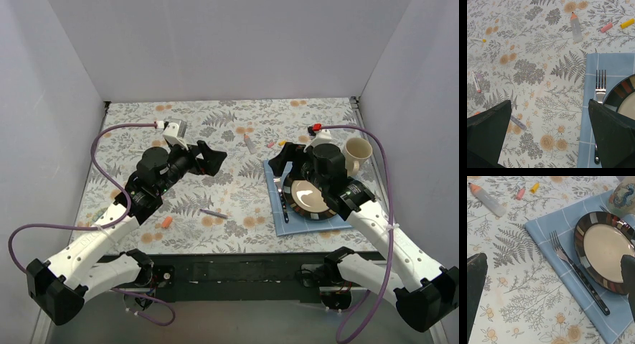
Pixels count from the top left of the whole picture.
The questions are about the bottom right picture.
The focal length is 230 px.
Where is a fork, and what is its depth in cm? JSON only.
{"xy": [578, 271], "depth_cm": 49.7}
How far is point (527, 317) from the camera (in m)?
0.414
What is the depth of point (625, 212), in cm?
64.8
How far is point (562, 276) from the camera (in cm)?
47.9
